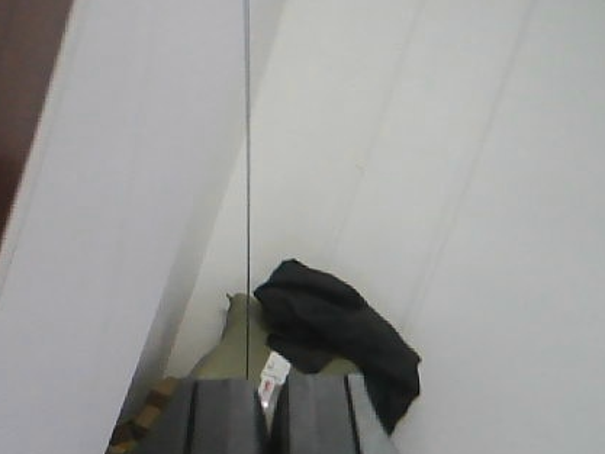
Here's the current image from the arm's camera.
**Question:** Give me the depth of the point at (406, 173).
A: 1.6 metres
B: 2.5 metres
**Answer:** B

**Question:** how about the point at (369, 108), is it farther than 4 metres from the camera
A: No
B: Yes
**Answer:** A

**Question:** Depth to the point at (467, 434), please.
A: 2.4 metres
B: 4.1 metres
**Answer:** A

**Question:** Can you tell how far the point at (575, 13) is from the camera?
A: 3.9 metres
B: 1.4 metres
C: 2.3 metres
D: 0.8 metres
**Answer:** C

